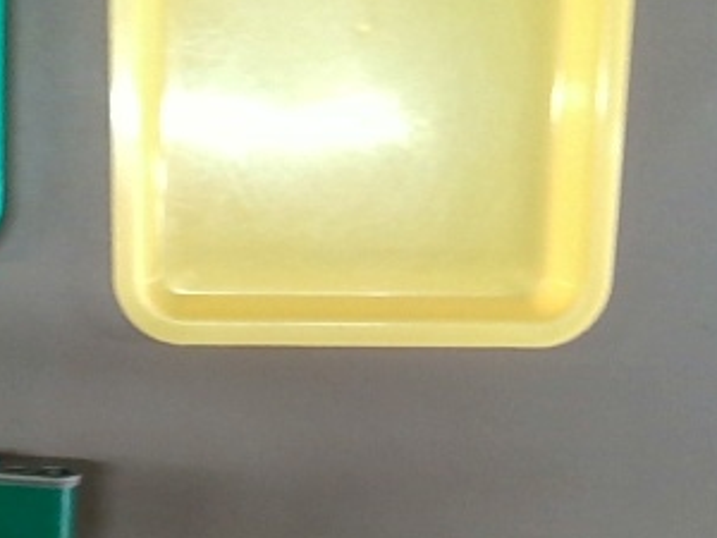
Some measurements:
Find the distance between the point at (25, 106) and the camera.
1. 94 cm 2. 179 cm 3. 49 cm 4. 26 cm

3

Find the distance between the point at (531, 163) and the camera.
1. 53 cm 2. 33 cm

1

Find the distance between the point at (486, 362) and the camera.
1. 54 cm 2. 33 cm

1

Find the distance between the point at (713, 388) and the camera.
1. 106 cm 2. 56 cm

2

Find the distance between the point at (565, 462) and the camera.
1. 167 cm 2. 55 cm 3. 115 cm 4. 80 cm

2

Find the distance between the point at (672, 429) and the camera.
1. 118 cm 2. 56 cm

2

